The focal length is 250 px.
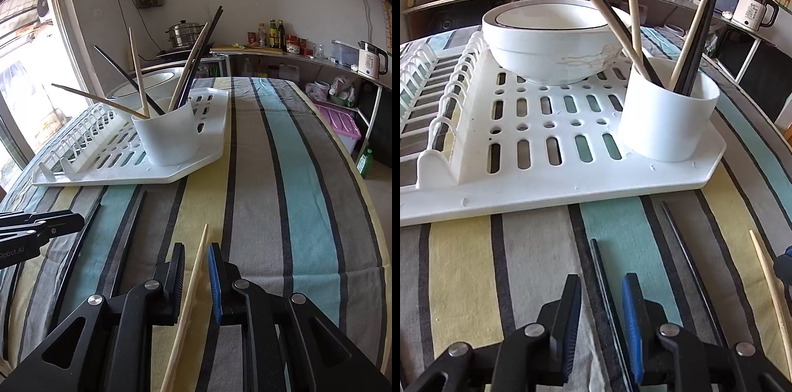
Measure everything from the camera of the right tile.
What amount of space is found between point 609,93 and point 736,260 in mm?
198

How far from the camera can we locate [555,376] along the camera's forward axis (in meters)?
0.061

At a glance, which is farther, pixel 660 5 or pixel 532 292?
pixel 660 5

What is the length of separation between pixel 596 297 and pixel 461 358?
8.9 centimetres

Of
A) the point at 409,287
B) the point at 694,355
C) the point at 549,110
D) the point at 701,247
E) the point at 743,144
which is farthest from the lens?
the point at 743,144

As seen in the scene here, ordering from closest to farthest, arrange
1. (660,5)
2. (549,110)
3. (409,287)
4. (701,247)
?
(409,287) → (701,247) → (549,110) → (660,5)

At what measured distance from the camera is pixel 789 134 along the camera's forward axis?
5.328ft

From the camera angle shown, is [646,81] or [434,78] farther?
[434,78]

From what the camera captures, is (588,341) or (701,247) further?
(701,247)

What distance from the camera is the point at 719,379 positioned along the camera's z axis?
0.190 feet

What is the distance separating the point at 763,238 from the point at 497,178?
8.52 inches

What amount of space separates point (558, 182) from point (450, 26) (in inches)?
52.82

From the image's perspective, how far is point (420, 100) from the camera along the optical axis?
0.214 m

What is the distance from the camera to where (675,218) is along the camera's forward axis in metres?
0.176

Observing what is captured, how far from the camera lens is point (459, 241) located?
0.141m

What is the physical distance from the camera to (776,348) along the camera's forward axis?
0.125m

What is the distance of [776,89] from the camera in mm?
1389

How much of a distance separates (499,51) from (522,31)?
0.129 feet

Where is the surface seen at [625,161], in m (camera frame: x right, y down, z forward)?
(0.021, -0.025, 0.186)

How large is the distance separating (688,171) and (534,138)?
0.123m

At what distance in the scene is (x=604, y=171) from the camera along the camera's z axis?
6.95 inches

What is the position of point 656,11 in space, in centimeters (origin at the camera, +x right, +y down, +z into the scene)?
(35.6, -112.8, 120.3)

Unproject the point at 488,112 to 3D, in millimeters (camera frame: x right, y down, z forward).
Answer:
(-97, -77, 207)
